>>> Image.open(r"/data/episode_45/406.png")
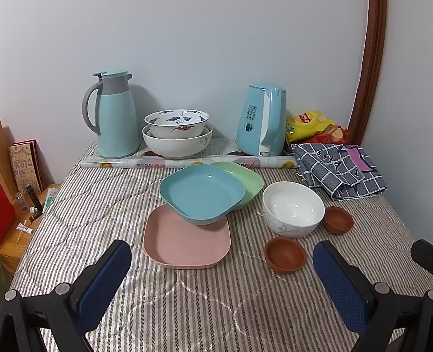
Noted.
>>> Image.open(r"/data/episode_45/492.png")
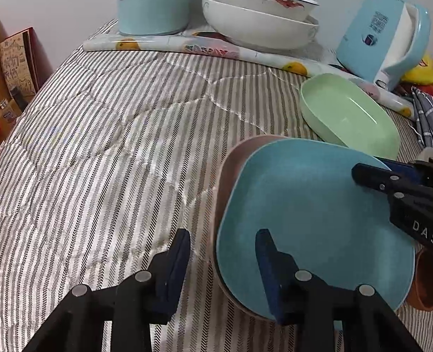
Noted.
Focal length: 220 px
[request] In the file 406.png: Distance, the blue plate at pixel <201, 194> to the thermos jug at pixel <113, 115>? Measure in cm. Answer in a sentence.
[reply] The actual distance between the blue plate at pixel <201, 194> and the thermos jug at pixel <113, 115> is close to 32.8 cm.
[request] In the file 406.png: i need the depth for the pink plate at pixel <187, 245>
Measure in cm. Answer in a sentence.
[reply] The distance between the camera and the pink plate at pixel <187, 245> comes out to 35.1 cm.
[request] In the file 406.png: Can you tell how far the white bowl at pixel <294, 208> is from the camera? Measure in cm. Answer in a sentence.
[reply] The white bowl at pixel <294, 208> has a depth from the camera of 42.1 cm.
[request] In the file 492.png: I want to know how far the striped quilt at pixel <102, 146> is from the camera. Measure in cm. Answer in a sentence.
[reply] The photo places the striped quilt at pixel <102, 146> at a depth of 18.4 cm.
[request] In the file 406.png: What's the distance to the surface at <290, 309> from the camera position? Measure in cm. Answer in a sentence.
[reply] The surface at <290, 309> is at a depth of 26.3 cm.
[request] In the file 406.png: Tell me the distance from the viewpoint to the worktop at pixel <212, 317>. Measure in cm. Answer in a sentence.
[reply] The depth of the worktop at pixel <212, 317> is 25.4 cm.
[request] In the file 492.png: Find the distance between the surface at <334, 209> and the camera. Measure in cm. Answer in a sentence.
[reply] The distance between the lens and the surface at <334, 209> is 15.6 cm.
